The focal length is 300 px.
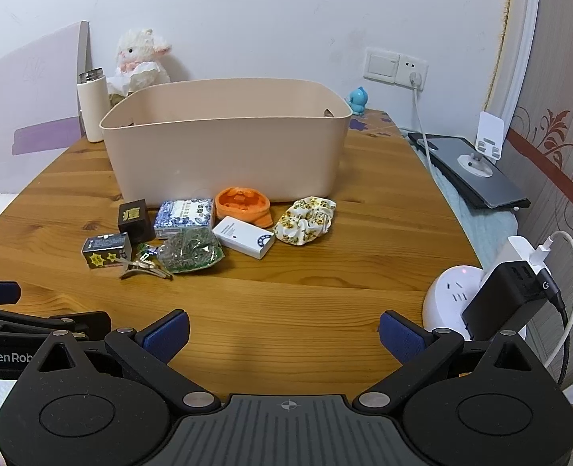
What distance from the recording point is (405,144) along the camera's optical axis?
0.58m

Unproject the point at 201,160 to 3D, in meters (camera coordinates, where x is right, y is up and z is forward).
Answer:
(-0.092, 0.078, 0.306)

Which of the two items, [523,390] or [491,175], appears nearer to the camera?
[523,390]

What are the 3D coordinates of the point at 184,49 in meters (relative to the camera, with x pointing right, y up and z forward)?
(-0.274, 0.496, 0.658)

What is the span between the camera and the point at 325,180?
355 millimetres

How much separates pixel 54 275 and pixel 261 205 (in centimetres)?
26.1

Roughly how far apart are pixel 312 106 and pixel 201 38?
17.60 inches

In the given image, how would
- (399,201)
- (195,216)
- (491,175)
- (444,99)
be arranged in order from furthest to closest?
(444,99) → (491,175) → (399,201) → (195,216)

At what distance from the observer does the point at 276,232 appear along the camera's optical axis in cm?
31.5

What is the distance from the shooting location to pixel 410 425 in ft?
0.15

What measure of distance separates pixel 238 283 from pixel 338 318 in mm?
99

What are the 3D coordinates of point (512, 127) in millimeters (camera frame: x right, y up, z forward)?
(673, 325, 659)

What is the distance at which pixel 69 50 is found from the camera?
0.56 meters

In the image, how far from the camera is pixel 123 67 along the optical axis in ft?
1.90

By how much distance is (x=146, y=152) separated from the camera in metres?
0.29

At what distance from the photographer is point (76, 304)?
0.24 meters

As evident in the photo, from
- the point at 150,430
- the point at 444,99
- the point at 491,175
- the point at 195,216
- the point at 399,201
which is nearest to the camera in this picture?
the point at 150,430

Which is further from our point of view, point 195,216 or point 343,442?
point 195,216

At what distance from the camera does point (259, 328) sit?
24.0cm

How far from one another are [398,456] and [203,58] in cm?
85.2

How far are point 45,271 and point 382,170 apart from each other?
20.18 inches

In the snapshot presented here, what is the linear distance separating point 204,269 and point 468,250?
0.32m
